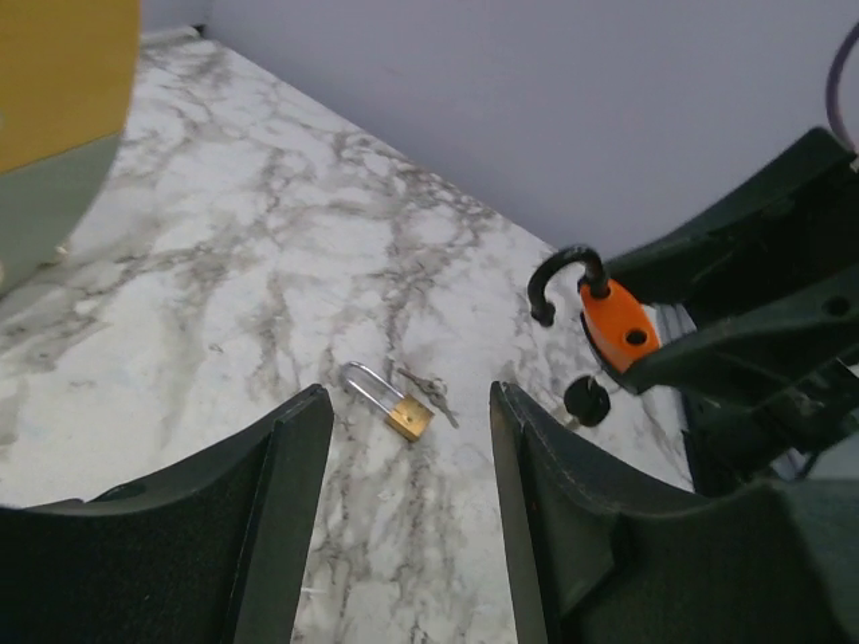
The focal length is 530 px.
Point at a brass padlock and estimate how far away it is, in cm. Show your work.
Location: (410, 419)
Edge pixels: (342, 367), (424, 429)
Size in the image = √((424 - 342)² + (429 - 367)²) = 103 px
Physical size ≈ 7.4 cm
Distance = focal length × physical size / size in the image = 530 × 7.4 / 103 = 38.1 cm
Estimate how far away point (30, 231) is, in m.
0.27
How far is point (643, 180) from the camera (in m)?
0.70
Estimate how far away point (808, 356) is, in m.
0.21
